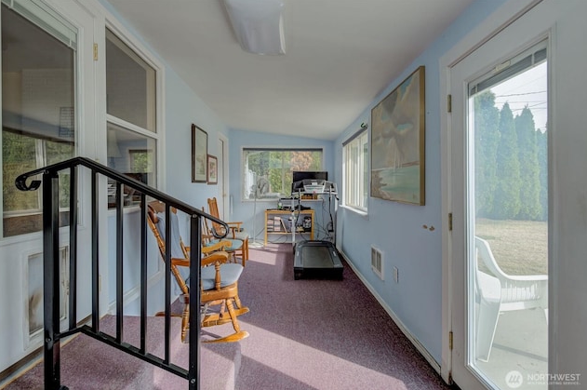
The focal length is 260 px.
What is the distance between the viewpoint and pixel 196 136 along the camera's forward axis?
311 cm

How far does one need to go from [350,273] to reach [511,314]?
237 centimetres

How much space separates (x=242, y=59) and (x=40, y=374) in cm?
220

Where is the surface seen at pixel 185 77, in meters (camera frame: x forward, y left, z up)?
(2.60, 1.09, 1.19)

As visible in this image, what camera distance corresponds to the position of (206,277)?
198cm

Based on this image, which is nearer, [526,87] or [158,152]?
[526,87]

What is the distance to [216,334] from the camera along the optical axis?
2.05 m

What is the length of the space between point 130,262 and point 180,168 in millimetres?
1133

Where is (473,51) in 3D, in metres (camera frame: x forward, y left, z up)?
(1.33, -0.93, 0.74)

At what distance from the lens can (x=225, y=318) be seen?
2.14 metres

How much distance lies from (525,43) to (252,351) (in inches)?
89.6

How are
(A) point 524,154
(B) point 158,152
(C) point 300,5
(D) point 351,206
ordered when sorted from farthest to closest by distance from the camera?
(D) point 351,206, (B) point 158,152, (C) point 300,5, (A) point 524,154

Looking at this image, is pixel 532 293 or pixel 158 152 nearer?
pixel 532 293

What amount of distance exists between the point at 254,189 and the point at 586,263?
195 inches

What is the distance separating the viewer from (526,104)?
109cm

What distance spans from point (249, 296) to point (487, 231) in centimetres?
225

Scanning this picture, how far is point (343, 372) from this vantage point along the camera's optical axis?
163 cm

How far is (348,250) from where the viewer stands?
402 cm

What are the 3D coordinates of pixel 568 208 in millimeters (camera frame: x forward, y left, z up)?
(891, -955, -49)

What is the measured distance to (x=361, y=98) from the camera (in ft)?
9.12

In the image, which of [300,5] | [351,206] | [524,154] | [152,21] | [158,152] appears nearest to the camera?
[524,154]

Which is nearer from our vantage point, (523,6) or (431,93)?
(523,6)

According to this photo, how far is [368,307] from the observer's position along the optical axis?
2519 mm
